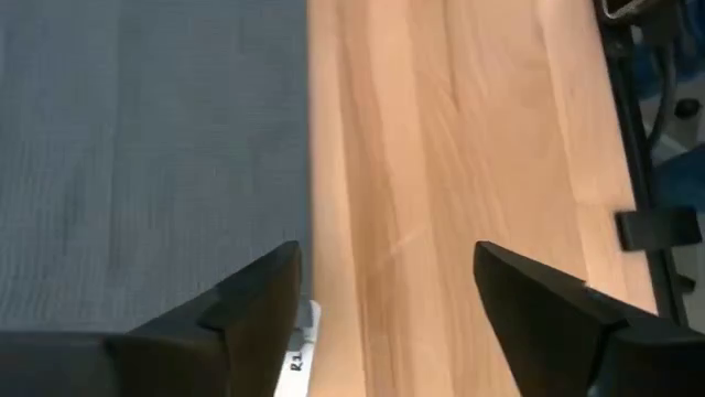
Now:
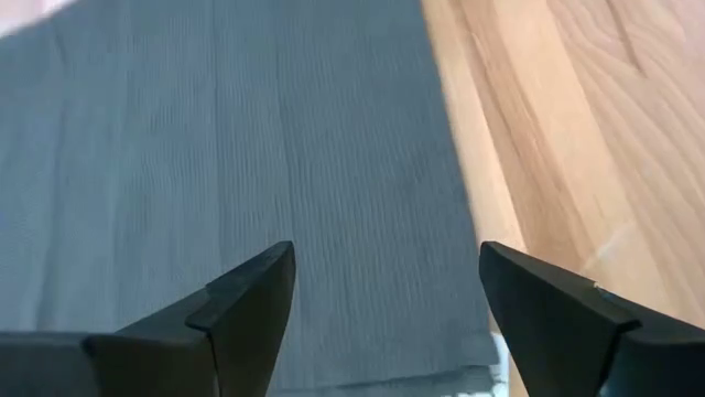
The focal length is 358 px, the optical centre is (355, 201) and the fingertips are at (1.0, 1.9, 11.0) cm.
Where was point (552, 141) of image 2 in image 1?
[388, 147]
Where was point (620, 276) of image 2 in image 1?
[413, 261]
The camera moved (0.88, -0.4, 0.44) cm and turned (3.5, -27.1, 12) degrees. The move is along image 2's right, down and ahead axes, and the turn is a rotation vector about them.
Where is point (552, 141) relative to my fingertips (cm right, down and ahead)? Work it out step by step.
Match in image 1: (388, 147)
Lens distortion: small, but the point shifts too little to triangulate reliably
Depth by eye ≈ 17.3 cm
Right of the camera = (x - centre x) × depth / focal length = (552 - 355) × 17.3 / 358 = 9.5 cm
Down from the camera = (y - centre y) × depth / focal length = (141 - 201) × 17.3 / 358 = -2.9 cm
Offset = (right, down, depth) - fingertips = (9.5, -2.9, 17.3) - (1.0, 1.9, 11.0) = (8.5, -4.8, 6.3) cm
Between the fingers? no
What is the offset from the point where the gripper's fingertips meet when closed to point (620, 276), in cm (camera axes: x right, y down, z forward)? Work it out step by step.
Match in image 1: (413, 261)
Lens distortion: small, but the point shifts too little to triangulate reliably
Depth by eye ≈ 15.2 cm
Right of the camera = (x - centre x) × depth / focal length = (620 - 355) × 15.2 / 358 = 11.3 cm
Down from the camera = (y - centre y) × depth / focal length = (276 - 201) × 15.2 / 358 = 3.2 cm
Offset = (right, down, depth) - fingertips = (11.3, 3.2, 15.2) - (1.0, 1.9, 11.0) = (10.3, 1.3, 4.2) cm
Between the fingers? no
